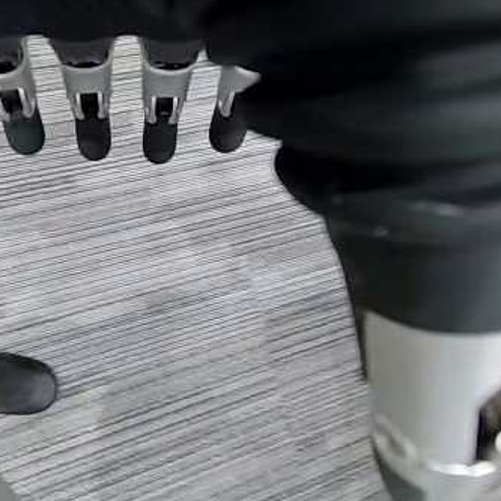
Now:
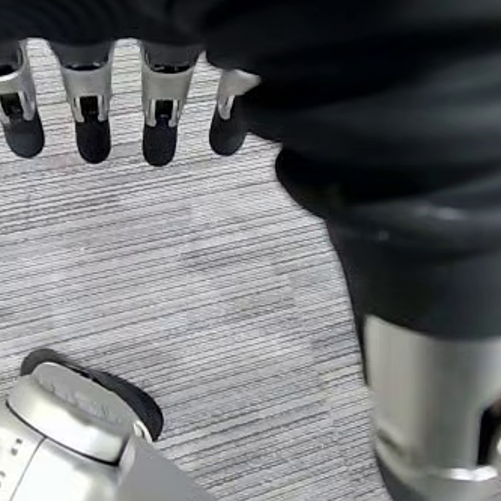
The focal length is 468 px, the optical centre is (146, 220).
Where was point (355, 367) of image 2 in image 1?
[306, 347]
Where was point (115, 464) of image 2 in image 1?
moved
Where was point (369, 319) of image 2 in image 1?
on the gripper
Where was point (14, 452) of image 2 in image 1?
moved
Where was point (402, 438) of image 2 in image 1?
on the gripper
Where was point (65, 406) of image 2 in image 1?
moved
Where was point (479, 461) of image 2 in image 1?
on the gripper
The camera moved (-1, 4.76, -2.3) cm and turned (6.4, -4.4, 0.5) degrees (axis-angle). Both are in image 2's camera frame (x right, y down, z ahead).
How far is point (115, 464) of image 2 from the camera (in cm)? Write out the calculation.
Same point in image 1: it moved, so can't triangulate
Estimated depth ≈ 26.4 cm
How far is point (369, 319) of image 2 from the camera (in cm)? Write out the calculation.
Same point in image 1: it moves with the camera, so can't triangulate
Estimated depth ≈ 7.7 cm
